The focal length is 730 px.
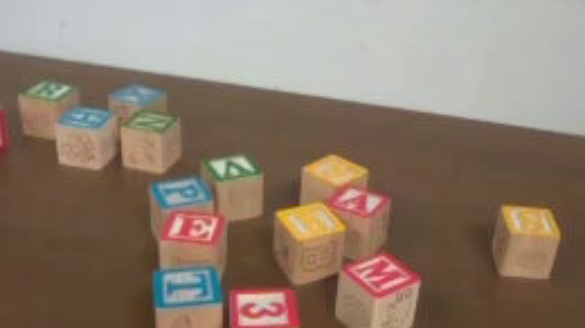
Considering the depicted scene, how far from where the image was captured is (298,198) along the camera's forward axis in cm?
48.5

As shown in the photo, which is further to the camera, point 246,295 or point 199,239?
point 199,239

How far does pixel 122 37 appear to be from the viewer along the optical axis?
2.161ft

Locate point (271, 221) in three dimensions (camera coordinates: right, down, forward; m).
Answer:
(-0.012, 0.036, 0.457)

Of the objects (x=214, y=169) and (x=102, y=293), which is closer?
(x=102, y=293)

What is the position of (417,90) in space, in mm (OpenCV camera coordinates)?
(107, -62, 618)

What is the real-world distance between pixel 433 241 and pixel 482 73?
0.207 m

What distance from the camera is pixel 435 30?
59.1 cm

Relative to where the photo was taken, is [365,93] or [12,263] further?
[365,93]

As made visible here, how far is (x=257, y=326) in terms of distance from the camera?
0.326 meters

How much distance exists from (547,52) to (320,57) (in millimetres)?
188

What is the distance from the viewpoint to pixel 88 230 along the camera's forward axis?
43.7 centimetres

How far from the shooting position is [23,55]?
68.6 cm

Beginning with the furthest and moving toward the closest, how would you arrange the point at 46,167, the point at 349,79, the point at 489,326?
the point at 349,79 > the point at 46,167 > the point at 489,326

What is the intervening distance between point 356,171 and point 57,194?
18.9cm

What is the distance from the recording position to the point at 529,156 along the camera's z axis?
1.846ft

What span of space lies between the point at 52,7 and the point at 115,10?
58 millimetres

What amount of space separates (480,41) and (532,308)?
266mm

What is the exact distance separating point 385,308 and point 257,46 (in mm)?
337

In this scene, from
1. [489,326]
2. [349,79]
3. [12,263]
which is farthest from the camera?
[349,79]

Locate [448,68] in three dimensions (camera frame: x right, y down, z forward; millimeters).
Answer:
(131, -79, 603)

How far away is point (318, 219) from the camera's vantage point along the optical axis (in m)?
0.404

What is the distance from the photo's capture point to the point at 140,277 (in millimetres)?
400
